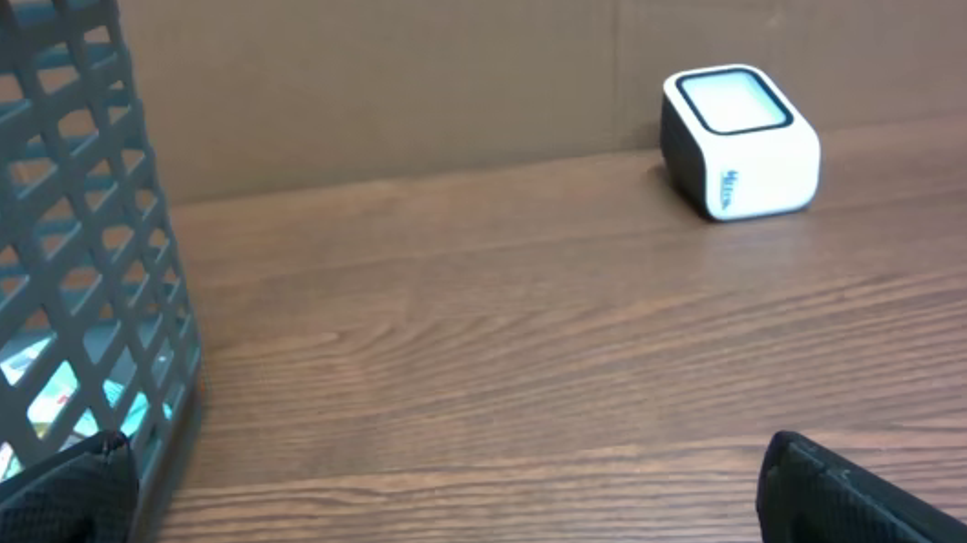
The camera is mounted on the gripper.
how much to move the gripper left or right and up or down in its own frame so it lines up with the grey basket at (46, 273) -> Go 13.2 centimeters left and 2.1 centimeters down.
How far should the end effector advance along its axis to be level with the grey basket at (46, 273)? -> Roughly 10.5 centimeters ahead of the tips.
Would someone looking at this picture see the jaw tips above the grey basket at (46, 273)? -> No.
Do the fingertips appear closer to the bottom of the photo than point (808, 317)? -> Yes.
